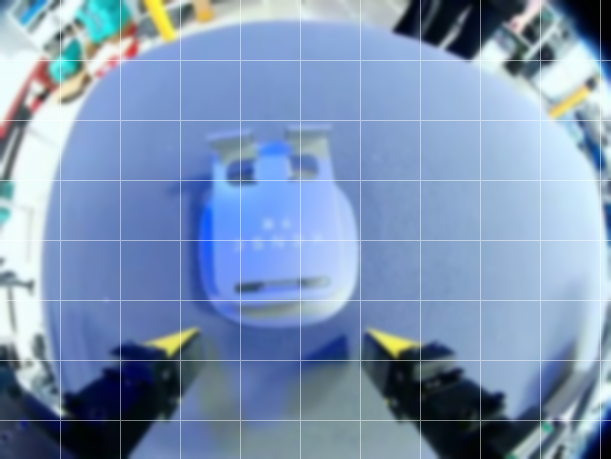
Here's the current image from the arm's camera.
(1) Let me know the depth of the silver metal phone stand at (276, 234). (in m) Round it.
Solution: 0.10
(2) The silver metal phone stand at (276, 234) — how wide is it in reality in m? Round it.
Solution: 0.08
